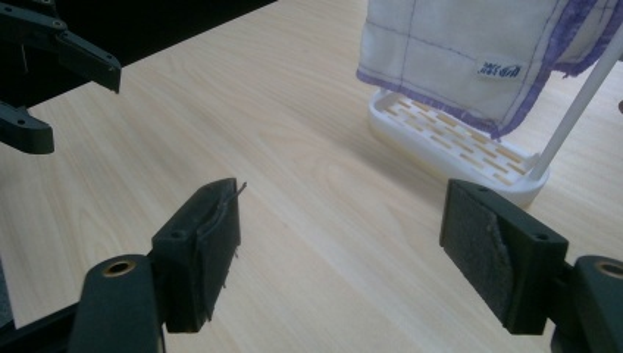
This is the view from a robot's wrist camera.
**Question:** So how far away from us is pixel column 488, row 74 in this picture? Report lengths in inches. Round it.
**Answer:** 8in.

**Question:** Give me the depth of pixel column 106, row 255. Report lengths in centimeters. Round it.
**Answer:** 26cm.

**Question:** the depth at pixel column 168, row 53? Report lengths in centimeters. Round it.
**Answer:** 49cm.

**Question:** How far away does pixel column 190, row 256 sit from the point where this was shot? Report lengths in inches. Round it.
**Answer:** 3in.

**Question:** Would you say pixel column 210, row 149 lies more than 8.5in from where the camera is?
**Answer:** Yes.

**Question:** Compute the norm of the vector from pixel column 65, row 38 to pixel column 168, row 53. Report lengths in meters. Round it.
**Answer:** 0.30m.

